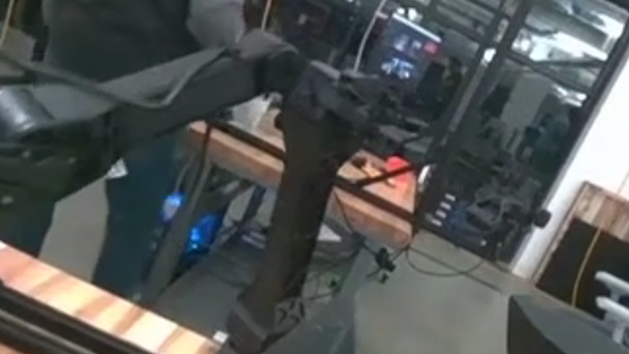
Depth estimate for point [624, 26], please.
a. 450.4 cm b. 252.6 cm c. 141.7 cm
a.

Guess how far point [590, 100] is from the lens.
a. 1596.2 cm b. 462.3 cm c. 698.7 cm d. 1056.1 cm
b.

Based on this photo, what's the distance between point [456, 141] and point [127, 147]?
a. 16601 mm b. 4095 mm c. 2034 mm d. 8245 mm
c.

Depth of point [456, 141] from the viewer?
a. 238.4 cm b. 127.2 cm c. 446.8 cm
a.

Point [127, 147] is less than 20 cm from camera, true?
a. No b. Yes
a.

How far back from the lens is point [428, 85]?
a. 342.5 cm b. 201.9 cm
a.

